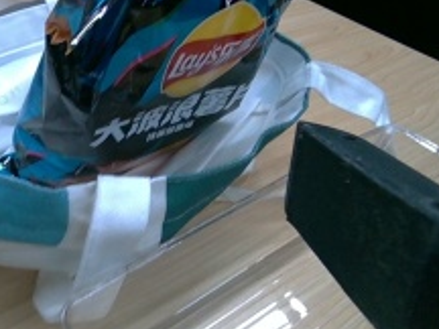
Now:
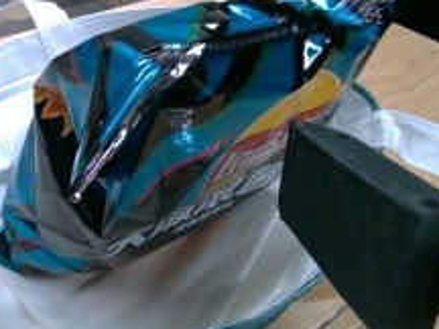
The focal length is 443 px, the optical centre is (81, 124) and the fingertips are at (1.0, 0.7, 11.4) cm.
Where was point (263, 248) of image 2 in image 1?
[217, 152]
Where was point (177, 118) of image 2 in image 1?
[141, 15]
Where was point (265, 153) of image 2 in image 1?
[207, 63]
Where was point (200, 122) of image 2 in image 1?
[157, 20]
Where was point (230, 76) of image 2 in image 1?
out of view
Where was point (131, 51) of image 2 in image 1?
out of view
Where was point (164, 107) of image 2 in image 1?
[132, 6]
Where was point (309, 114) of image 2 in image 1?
[241, 38]
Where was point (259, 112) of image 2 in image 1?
[197, 21]
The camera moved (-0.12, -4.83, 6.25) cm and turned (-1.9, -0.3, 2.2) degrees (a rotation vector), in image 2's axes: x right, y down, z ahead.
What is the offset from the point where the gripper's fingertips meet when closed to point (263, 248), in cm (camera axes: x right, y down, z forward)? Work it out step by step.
In image 1: (217, 152)
Lens distortion: small
With the camera's turn undone = (217, 152) rotated by (1.9, 0.3, -2.2) degrees = (220, 132)
Parallax in y = 132 - 248 = -116 px
Pixels from centre = 132 - 124 = 8 px
Depth = (focal length * move down - pixels from centre * move ahead) / parallax = (443 * (-4.83) - 8 * 6.25) / (-116) = (-2139.69 - 50) / (-116) = -2189.69 / (-116) = 18.9 cm
Right of the camera = (x - centre x) * depth / focal length = (263 - 81) * 18.9 / 443 = 7.8 cm
Down from the camera = (y - centre y) * depth / focal length = (248 - 124) * 18.9 / 443 = 5.3 cm
Offset = (right, down, depth) - fingertips = (7.8, 5.3, 18.9) - (1.0, 0.7, 11.4) = (6.8, 4.6, 7.5) cm
Would the fingertips close on that exact spot? no
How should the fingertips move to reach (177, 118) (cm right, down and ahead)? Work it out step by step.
In image 1: (141, 15)
Lens distortion: small
With the camera's turn undone = (141, 15) rotated by (1.9, 0.3, -2.2) degrees = (139, -3)
Parallax in y = -3 - 118 = -121 px
Pixels from centre = -3 - 124 = -127 px
Depth = (focal length * move down - pixels from centre * move ahead) / parallax = (443 * (-4.83) - (-127) * 6.25) / (-121) = (-2139.69 - (-793.75)) / (-121) = -1345.94 / (-121) = 11.1 cm
Right of the camera = (x - centre x) * depth / focal length = (177 - 81) * 11.1 / 443 = 2.4 cm
Down from the camera = (y - centre y) * depth / focal length = (118 - 124) * 11.1 / 443 = -0.2 cm
Offset = (right, down, depth) - fingertips = (2.4, -0.2, 11.1) - (1.0, 0.7, 11.4) = (1.4, -0.9, -0.3) cm
Would the fingertips close on that exact spot? yes
